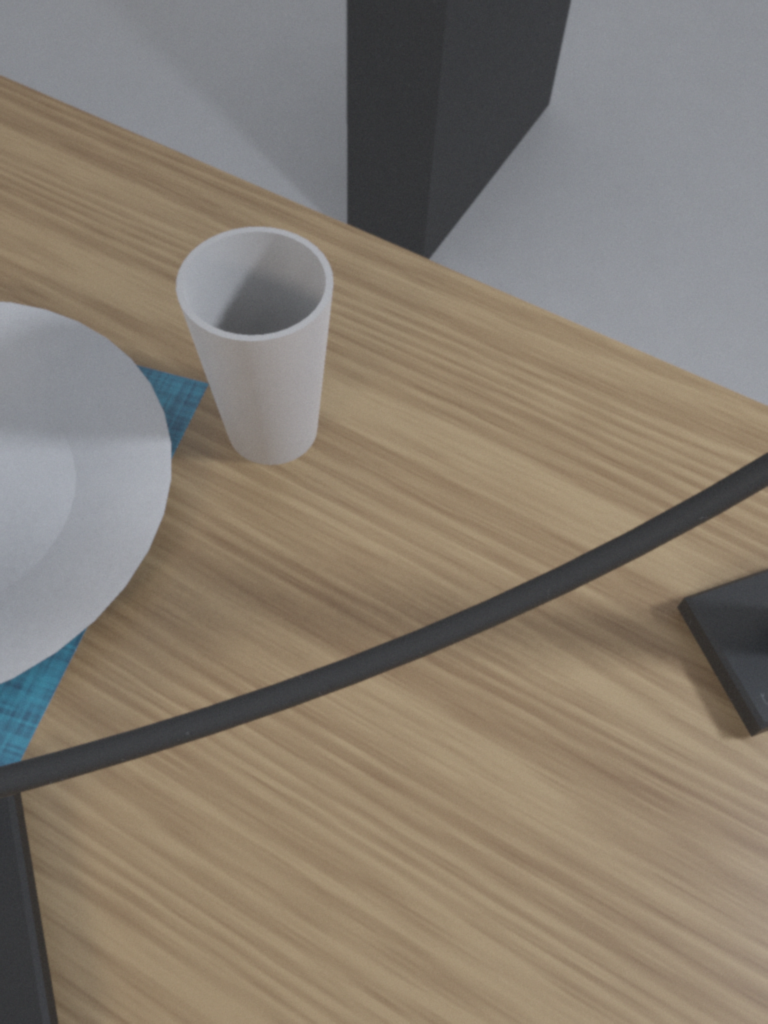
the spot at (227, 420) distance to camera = 44 cm
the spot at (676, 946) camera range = 36 cm
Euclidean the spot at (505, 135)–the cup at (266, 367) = 146 cm
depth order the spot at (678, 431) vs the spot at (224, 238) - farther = The spot at (678, 431)
